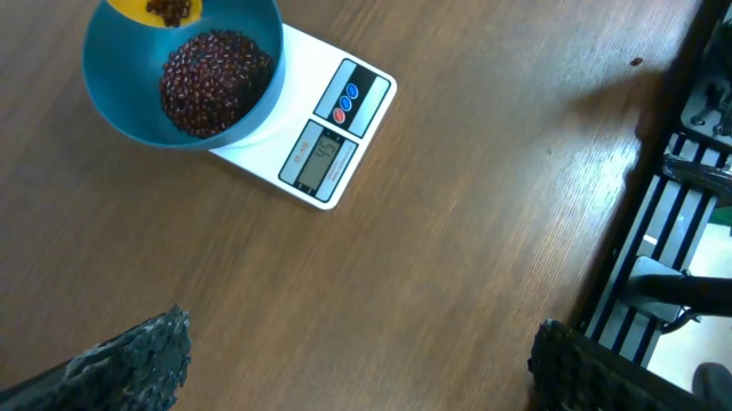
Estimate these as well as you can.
gripper-frame up/down to the blue bowl at column 128, row 47: Up by 2.2 in
measured fingertip distance to the white scale at column 311, row 138: 11.6 in
vertical error from the gripper axis to the scoop at column 153, row 18, wrist view: Up by 3.1 in
